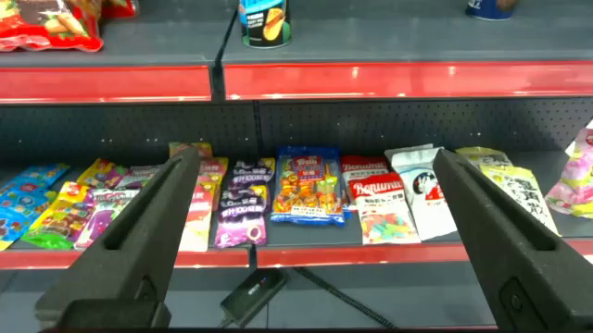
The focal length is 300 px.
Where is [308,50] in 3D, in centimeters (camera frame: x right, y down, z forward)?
(1.6, -14.6, 36.7)

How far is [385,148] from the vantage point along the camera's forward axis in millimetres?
829

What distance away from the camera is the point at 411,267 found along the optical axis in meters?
1.02

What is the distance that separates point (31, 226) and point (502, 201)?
91.4 cm

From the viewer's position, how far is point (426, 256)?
661mm

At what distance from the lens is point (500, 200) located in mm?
97

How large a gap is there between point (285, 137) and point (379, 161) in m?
0.25

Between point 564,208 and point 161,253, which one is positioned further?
point 564,208

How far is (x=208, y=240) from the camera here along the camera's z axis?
0.65 meters

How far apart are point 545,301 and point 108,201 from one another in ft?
2.58

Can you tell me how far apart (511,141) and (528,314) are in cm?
93.0

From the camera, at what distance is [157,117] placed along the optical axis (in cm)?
75.3

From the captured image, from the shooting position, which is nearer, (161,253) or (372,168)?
(161,253)

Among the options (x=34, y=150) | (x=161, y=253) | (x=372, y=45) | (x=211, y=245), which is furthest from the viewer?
(x=34, y=150)

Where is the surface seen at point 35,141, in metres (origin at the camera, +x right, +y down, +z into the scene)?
(-0.680, -0.079, 0.794)

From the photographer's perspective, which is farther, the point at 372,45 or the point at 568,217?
the point at 568,217

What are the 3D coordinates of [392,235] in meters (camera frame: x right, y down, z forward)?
(0.207, 0.138, 0.648)

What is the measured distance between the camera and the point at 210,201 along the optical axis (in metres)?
0.69

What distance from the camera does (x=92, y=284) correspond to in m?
0.07

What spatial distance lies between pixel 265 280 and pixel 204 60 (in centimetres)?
75.7

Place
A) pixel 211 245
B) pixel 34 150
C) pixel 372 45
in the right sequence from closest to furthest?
pixel 372 45
pixel 211 245
pixel 34 150

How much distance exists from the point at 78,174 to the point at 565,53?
1.01 m

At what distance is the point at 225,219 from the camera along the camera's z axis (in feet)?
2.20
